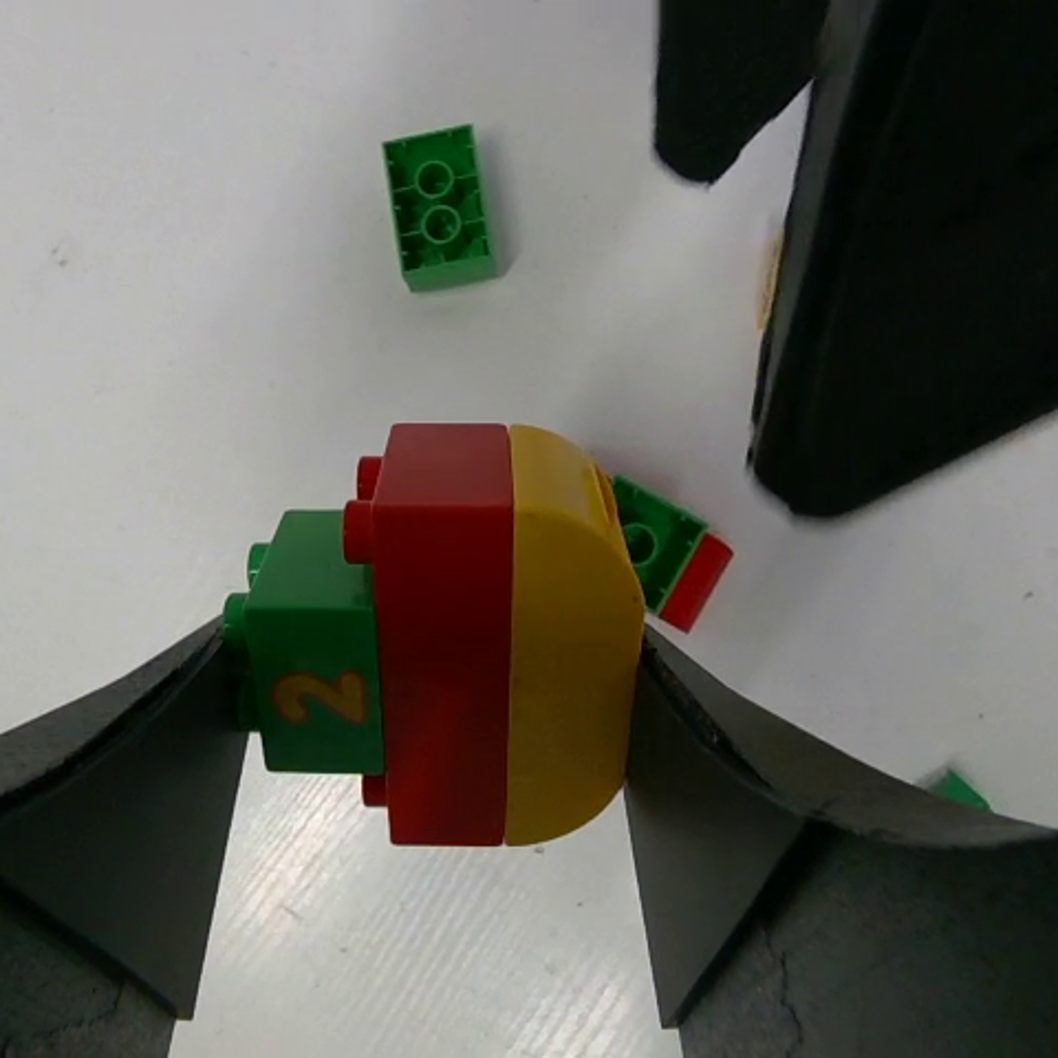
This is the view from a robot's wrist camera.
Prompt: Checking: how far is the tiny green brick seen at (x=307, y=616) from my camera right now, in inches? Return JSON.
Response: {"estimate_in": 4.8}

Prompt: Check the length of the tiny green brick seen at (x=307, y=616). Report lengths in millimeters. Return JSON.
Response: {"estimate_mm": 43}

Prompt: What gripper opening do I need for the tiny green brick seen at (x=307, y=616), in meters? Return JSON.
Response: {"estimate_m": 0.019}

